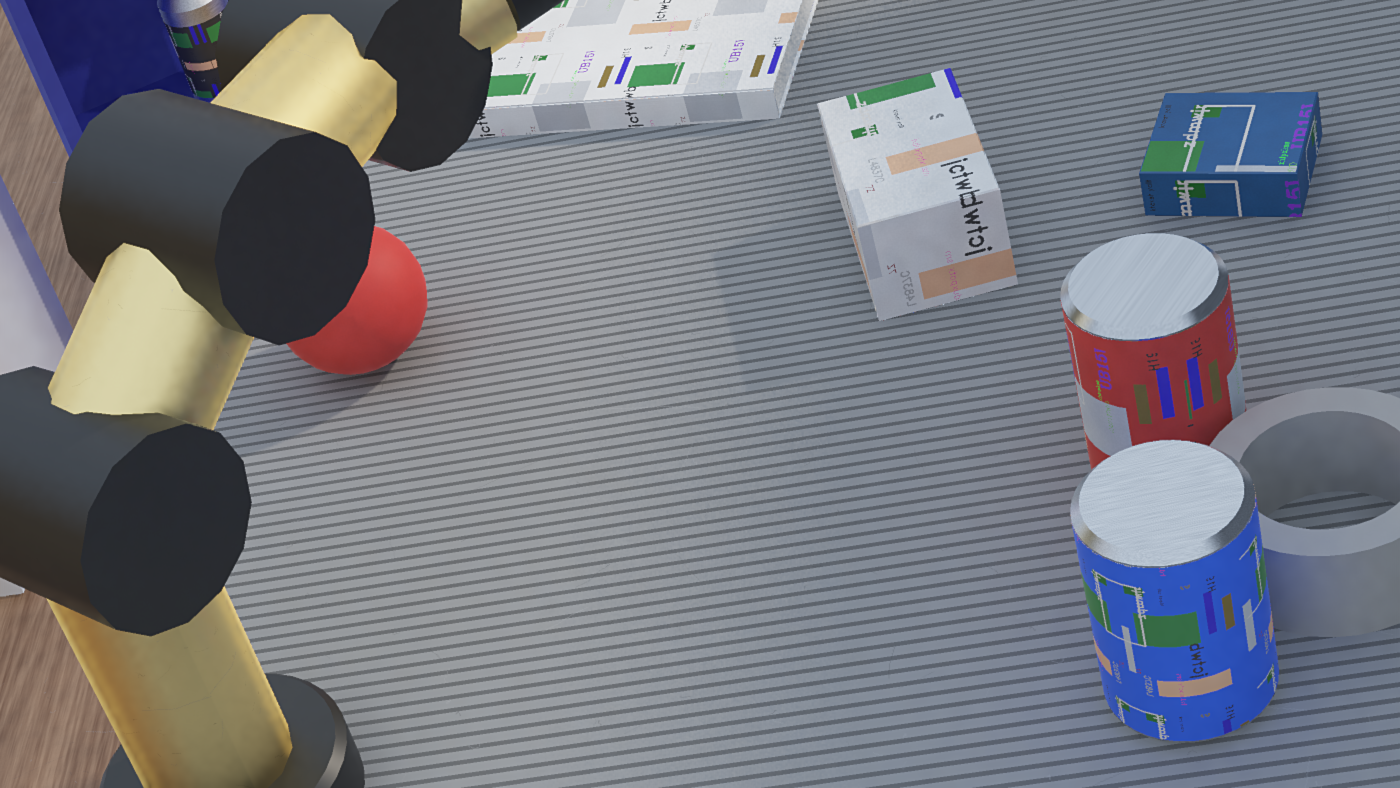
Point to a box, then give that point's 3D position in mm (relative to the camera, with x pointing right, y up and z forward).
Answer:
(1232, 154), at (272, 122, 1408)

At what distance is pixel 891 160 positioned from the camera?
1413 mm

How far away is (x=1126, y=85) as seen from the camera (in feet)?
5.012

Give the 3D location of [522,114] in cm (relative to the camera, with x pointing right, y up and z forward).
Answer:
(-10.4, 16.4, 161.8)

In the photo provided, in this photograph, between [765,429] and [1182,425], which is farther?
[765,429]

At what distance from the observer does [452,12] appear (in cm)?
126.9

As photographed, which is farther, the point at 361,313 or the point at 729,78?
the point at 729,78

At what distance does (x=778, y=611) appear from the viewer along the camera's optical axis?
1266 mm

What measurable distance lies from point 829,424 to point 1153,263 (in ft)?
0.683

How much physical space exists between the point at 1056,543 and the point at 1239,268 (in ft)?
0.687

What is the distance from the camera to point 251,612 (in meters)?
1.349

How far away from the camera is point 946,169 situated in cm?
139.6

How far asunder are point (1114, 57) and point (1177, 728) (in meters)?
0.527

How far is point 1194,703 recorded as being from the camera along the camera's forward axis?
1129 mm

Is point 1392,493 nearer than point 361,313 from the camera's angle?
Yes

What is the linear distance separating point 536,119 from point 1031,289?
1.167ft

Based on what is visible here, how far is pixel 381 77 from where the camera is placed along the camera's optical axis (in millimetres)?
1238

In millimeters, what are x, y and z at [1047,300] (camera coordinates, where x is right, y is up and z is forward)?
(176, 47, 1397)
